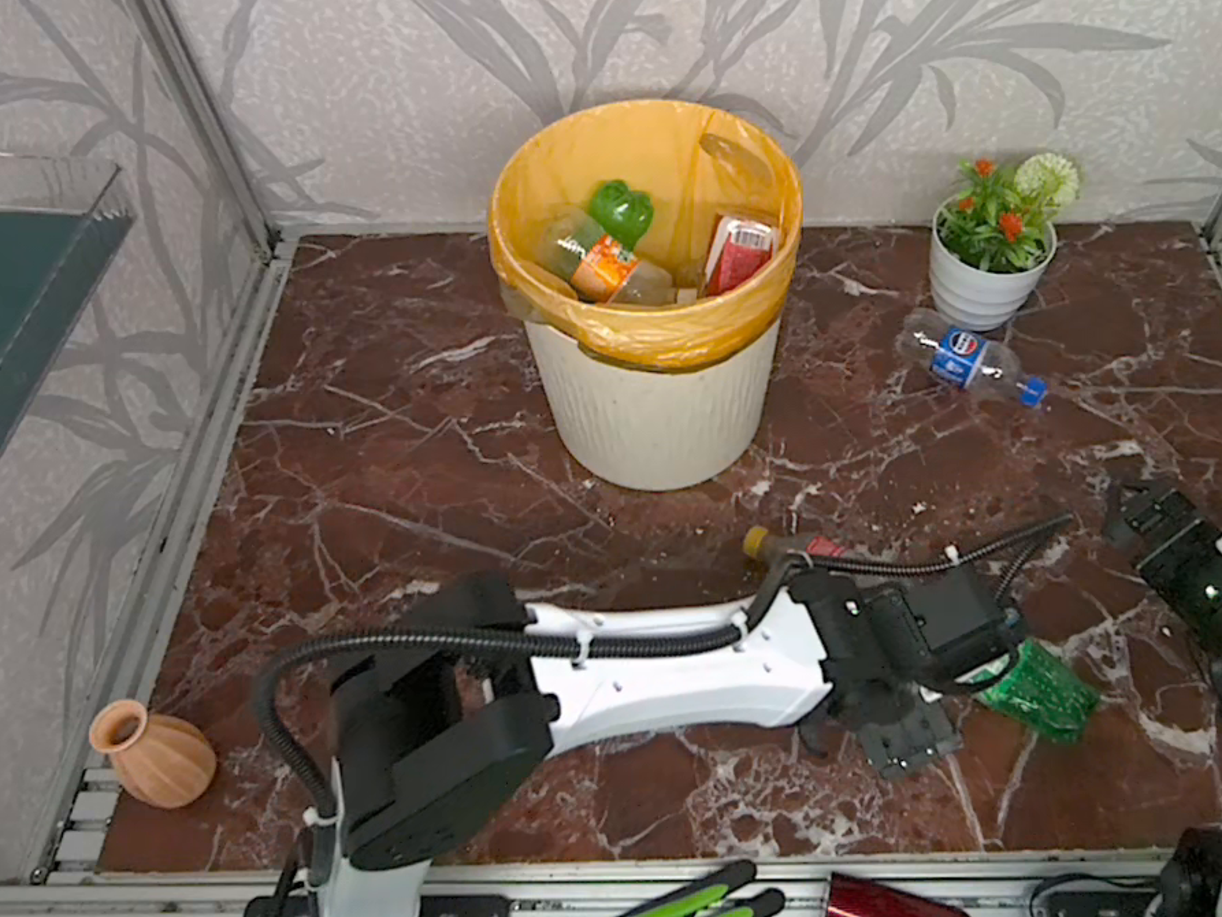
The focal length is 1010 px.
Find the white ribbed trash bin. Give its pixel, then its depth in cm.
(627, 426), 90.4 cm
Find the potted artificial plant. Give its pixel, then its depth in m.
(994, 240), 1.036 m
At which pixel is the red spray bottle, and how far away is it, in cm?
(868, 916), 72.8 cm
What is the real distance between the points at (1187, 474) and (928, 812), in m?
0.439
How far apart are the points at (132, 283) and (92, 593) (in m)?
0.301
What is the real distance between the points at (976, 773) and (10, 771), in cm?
79.8
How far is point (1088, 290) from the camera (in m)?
1.183
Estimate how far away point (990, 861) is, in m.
0.816
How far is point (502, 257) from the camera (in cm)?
80.7
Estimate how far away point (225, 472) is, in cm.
102.5
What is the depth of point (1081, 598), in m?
0.934
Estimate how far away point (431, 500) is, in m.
1.000
